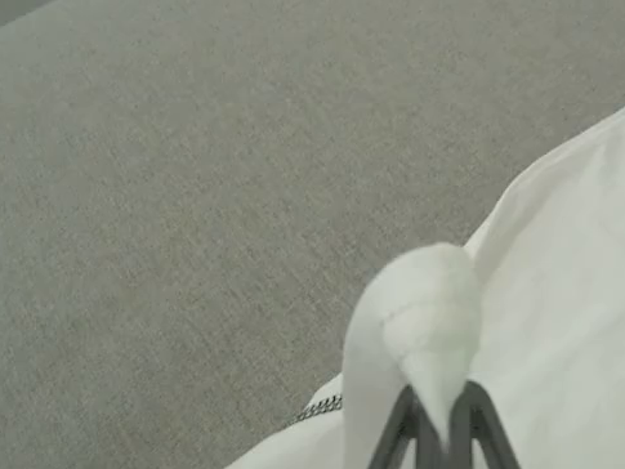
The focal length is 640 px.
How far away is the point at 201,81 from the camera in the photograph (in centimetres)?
36.4

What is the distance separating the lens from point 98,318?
0.289 meters

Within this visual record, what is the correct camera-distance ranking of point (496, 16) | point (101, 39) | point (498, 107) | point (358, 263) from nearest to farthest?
point (358, 263) → point (498, 107) → point (496, 16) → point (101, 39)

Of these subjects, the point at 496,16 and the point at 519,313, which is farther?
the point at 496,16

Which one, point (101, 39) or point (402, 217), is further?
point (101, 39)

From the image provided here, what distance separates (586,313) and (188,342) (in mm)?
155

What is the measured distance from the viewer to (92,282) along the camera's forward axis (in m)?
0.302

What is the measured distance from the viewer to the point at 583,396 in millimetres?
195

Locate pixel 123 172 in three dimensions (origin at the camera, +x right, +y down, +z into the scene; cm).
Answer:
(-9.0, -2.9, 33.7)

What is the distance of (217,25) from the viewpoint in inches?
15.58

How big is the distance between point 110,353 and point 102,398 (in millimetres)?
19

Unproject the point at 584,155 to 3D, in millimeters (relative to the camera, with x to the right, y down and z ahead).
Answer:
(115, -35, 260)

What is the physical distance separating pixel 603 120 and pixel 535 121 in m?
0.031

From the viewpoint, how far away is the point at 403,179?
282mm

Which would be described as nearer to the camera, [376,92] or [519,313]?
[519,313]

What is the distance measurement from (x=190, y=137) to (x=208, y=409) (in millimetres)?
149

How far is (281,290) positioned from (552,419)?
0.119 meters

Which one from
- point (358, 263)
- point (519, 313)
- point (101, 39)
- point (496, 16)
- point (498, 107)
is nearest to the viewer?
point (519, 313)

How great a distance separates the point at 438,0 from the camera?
36.7 cm

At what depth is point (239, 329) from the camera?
258 mm

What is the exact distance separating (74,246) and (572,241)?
22.5 centimetres

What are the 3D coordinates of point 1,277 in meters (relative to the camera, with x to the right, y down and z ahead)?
(-0.143, 0.022, 0.327)

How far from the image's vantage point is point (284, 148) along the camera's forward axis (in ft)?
1.029
